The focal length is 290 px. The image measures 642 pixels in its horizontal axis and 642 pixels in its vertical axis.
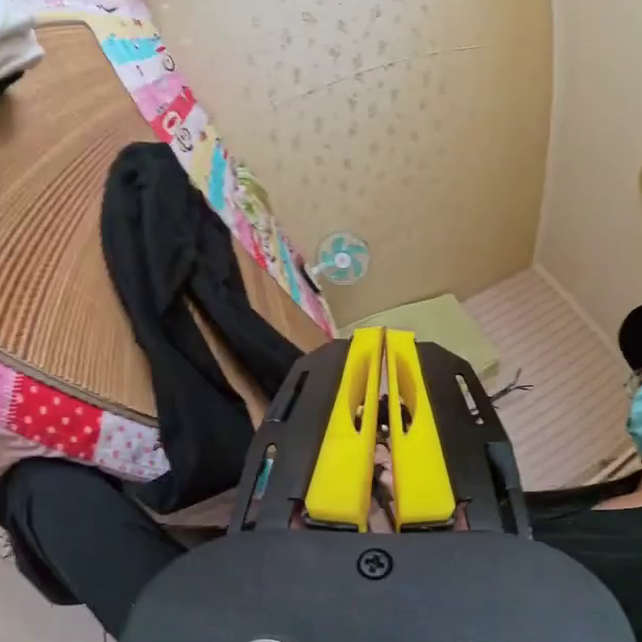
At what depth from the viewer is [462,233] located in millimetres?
2367

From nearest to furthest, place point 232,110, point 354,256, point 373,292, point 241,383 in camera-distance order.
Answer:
point 241,383
point 232,110
point 354,256
point 373,292

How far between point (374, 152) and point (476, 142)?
821 mm

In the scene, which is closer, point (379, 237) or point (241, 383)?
point (241, 383)

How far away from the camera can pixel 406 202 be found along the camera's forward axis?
2051 millimetres

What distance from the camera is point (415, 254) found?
245.0cm

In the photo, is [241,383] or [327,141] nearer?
[241,383]

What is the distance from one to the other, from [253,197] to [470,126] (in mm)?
1580

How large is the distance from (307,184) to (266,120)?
0.49 metres

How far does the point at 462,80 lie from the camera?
1378 mm

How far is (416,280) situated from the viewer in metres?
2.70

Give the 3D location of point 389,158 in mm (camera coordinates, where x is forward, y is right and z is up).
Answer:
(1775, 415, 1104)

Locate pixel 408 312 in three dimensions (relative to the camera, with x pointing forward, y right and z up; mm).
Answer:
(2900, 890, 96)

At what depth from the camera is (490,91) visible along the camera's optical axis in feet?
4.70

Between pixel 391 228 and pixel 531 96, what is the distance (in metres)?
1.59

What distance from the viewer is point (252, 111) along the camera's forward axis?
138.9 cm

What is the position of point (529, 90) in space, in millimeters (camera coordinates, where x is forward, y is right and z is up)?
(1404, 1421, 1801)

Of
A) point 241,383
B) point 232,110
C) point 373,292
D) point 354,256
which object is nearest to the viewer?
point 241,383

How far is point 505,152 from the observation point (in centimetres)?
181.1

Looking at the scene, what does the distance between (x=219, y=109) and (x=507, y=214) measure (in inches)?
99.44

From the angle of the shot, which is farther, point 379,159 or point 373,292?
point 373,292

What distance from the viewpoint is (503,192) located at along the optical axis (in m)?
2.10

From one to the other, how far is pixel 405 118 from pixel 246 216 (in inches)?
46.67
